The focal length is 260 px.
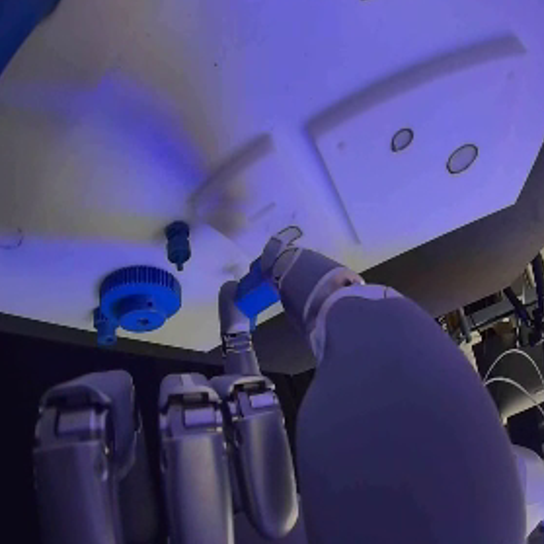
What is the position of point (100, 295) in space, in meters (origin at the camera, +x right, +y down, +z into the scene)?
(-0.126, 0.008, 0.174)

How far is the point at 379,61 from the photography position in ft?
0.323

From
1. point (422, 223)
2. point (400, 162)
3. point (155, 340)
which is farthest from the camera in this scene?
point (155, 340)

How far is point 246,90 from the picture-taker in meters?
0.103

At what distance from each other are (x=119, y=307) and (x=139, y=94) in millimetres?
128

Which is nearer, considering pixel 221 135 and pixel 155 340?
pixel 221 135

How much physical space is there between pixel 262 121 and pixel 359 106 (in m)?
0.044

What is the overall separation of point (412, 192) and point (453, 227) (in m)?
0.090

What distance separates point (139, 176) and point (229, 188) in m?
0.044

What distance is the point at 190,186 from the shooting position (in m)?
0.135

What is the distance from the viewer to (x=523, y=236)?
0.880ft

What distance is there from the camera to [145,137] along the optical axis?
0.350 ft

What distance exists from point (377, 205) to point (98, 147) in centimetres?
15.7

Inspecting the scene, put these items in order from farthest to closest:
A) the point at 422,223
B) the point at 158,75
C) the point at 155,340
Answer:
the point at 155,340 → the point at 422,223 → the point at 158,75

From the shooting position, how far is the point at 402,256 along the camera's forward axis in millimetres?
251

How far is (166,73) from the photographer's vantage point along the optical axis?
0.089 m

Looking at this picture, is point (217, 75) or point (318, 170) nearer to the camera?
point (217, 75)

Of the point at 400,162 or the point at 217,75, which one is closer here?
the point at 217,75

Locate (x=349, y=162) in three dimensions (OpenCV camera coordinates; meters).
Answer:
(0.039, -0.047, 0.133)

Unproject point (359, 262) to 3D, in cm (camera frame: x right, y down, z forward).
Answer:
(7.7, -0.9, 22.8)

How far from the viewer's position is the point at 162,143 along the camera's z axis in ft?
0.367

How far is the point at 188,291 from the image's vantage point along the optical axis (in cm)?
21.5

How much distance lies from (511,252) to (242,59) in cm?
43.0
